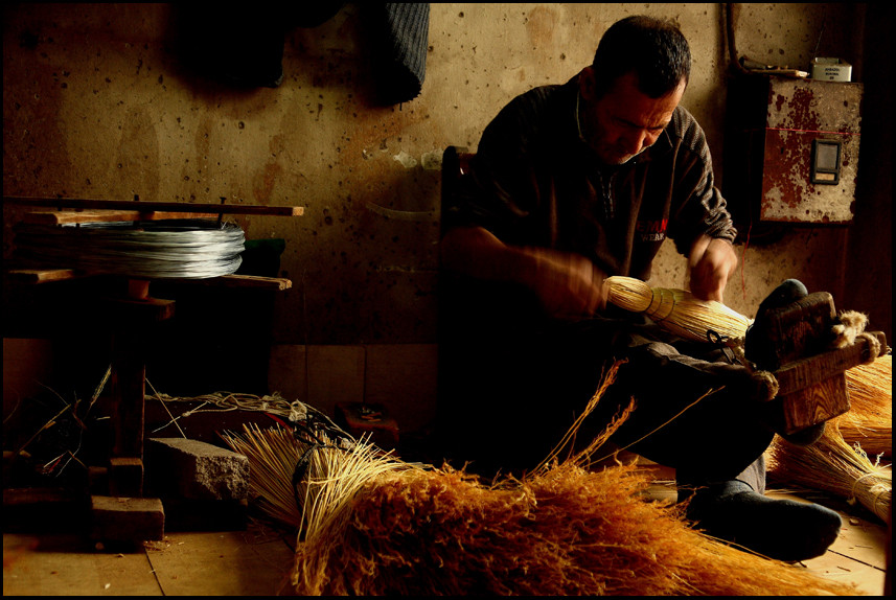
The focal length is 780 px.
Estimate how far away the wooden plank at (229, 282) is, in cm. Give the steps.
Edge pixels: (180, 281), (289, 288)
True span ≈ 34.1 cm
Span in pixels = √((289 − 180)² + (288 − 281)²) = 109 px
Depth = focal length × true span ÷ span in pixels = 780 × 34.1 ÷ 109 = 244.0 cm
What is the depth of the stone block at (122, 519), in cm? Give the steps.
Edge pixels: (90, 518), (165, 521)
True span ≈ 20.6 cm
Span in pixels = √((165 − 90)² + (521 − 518)²) = 75 px
Depth = focal length × true span ÷ span in pixels = 780 × 20.6 ÷ 75 = 214.2 cm
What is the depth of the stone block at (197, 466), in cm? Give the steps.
Edge pixels: (147, 466), (249, 474)
True span ≈ 31.1 cm
Span in pixels = √((249 − 147)² + (474 − 466)²) = 102 px
Depth = focal length × true span ÷ span in pixels = 780 × 31.1 ÷ 102 = 237.8 cm
